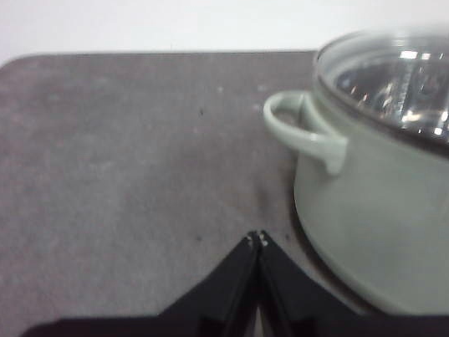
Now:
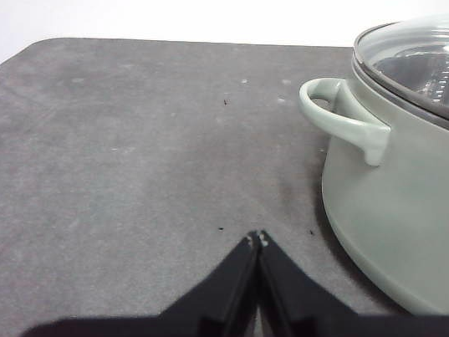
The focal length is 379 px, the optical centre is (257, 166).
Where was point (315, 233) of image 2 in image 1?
[291, 238]
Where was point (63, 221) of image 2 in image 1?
[43, 240]
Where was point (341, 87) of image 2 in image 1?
[304, 100]
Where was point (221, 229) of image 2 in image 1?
[199, 239]
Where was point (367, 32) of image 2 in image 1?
[327, 46]
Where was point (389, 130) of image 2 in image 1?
[346, 142]
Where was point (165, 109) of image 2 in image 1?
[141, 122]
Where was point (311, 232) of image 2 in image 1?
[287, 237]
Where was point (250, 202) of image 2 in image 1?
[227, 211]
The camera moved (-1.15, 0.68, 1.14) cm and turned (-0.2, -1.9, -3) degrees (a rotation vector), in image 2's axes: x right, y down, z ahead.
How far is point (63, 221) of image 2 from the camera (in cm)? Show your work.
Match in image 1: (43, 240)
Lens distortion: small
Corrected for the turn = (43, 240) rotated by (0.2, 1.9, 3) degrees = (56, 227)
Shift in x = 56 − 63 = -7 px, too small to triangulate
Depth by eye ≈ 30.6 cm
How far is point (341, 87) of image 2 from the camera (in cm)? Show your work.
Match in image 1: (304, 100)
Lens distortion: small
Corrected for the turn = (304, 100) rotated by (0.2, 1.9, 3) degrees = (320, 101)
Shift in x = 320 − 341 = -21 px
Pixels from centre = 320 − 257 = 63 px
Depth = (focal length × move right − pixels from centre × move ahead) ÷ shift = (379 × (-1.15) − 63 × 1.14) ÷ (-21) = (-435.85 − 71.82) ÷ (-21) = -507.67 ÷ (-21) = 24.2 cm
